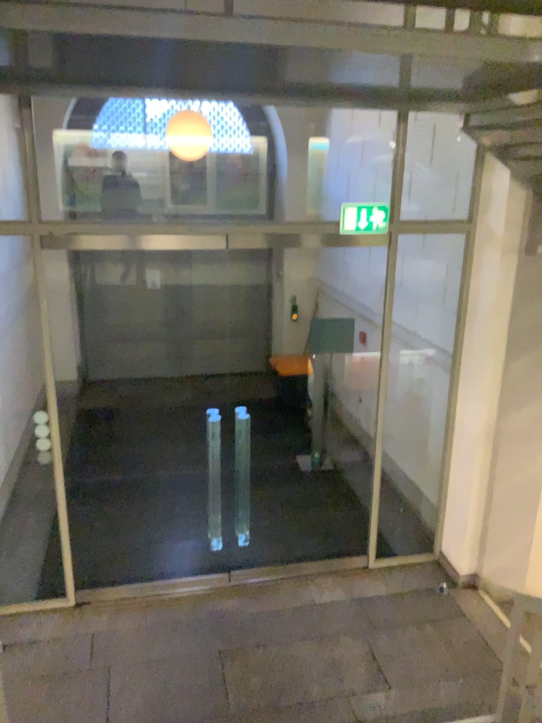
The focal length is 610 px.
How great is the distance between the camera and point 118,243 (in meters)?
4.23

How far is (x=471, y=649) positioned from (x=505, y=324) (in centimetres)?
239

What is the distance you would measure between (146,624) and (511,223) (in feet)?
13.1

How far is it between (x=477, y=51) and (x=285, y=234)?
88.8 inches

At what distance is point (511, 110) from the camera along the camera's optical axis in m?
3.34

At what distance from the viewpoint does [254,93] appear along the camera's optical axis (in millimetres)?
3088

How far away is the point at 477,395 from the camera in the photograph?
15.4ft

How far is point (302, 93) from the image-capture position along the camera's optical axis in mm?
3043

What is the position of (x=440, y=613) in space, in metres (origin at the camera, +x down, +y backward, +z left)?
(2.04, -4.77, -1.34)

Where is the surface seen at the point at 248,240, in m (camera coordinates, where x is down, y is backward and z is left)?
(-0.84, -4.48, 0.16)

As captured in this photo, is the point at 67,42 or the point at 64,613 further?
the point at 64,613

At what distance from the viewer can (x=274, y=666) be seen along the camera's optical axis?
4.25 metres

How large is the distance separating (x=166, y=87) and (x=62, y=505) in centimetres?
314

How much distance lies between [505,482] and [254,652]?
7.62ft

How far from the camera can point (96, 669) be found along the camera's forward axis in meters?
4.19

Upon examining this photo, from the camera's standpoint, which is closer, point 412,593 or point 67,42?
point 67,42

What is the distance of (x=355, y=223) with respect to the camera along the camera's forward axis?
4.48m

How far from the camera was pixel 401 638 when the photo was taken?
4516mm

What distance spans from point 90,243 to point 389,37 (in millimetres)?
2530

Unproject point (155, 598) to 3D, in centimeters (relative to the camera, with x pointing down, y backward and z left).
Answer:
(197, -487, 92)
